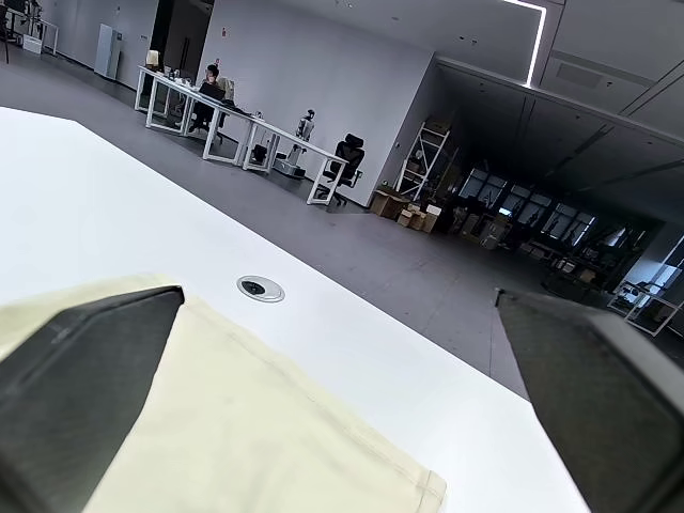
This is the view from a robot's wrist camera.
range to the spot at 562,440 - 0.069 metres.
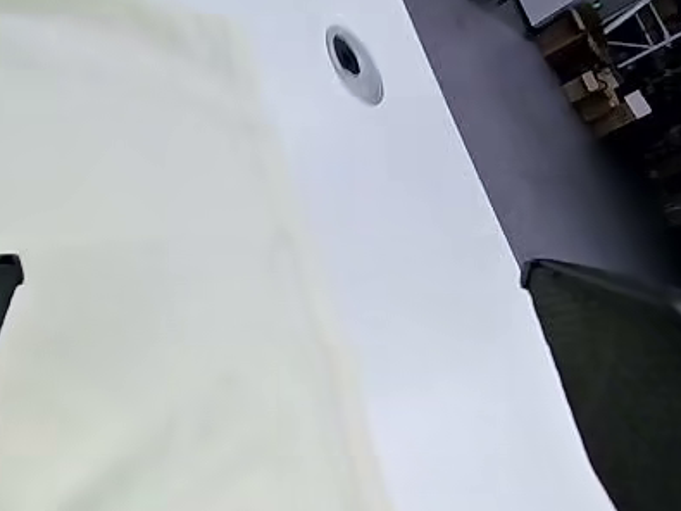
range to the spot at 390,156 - 0.344 metres.
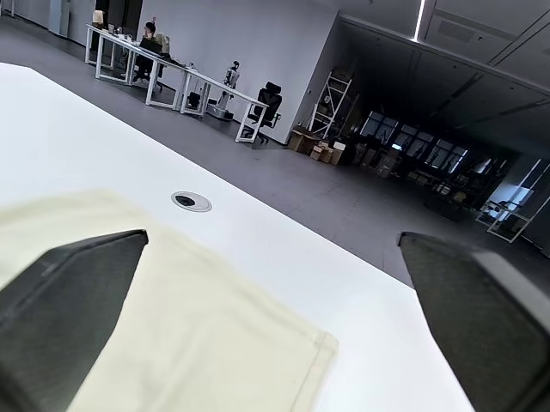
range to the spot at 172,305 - 0.219 metres.
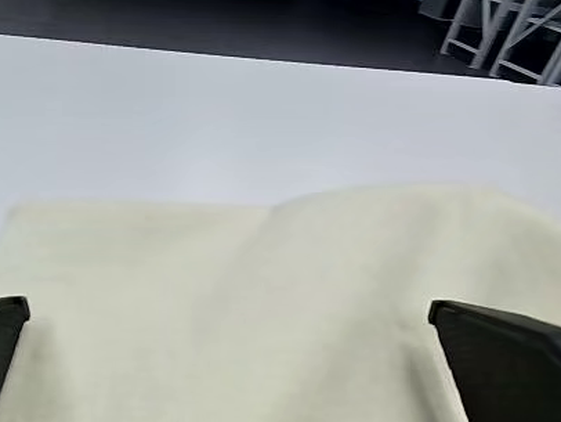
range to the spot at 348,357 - 0.100 metres.
